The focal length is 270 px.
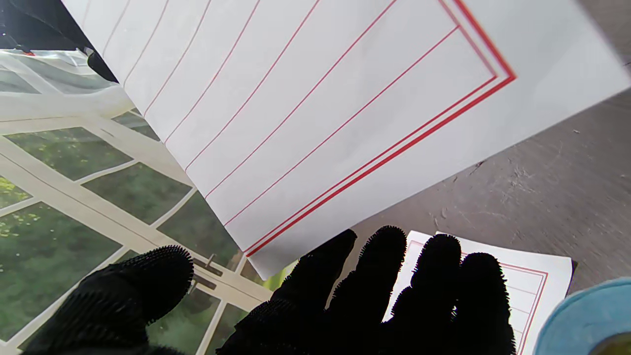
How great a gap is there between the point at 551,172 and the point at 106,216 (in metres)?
0.69

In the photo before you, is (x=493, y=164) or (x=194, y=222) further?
(x=194, y=222)

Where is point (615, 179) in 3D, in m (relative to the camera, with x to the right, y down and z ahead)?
(0.209, -0.006, 0.179)

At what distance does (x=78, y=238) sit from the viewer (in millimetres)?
473

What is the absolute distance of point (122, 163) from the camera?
676 millimetres

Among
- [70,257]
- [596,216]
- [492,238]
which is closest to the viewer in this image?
[596,216]

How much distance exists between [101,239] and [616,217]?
0.67 meters

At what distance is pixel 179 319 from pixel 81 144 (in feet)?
1.69

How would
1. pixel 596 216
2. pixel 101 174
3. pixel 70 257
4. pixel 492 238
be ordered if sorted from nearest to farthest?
pixel 596 216
pixel 492 238
pixel 70 257
pixel 101 174

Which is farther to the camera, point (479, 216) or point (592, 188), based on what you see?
point (479, 216)

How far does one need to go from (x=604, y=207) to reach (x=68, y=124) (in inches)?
38.27

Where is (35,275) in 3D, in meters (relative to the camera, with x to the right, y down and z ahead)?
(-0.406, 0.130, 0.394)

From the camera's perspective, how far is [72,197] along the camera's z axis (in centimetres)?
52.8

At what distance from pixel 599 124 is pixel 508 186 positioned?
7.8 cm

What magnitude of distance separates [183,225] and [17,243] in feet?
0.87

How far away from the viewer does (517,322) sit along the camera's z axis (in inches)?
7.80

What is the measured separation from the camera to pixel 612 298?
11.0 cm

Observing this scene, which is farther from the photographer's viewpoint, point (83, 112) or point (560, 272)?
point (83, 112)

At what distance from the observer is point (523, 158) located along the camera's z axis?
0.25 m

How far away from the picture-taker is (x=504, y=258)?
22.8cm

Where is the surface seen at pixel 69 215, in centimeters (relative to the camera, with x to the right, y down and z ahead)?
(-44.4, 5.0, 49.7)

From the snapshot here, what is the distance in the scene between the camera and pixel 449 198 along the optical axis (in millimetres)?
328

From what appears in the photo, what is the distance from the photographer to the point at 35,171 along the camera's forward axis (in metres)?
0.53
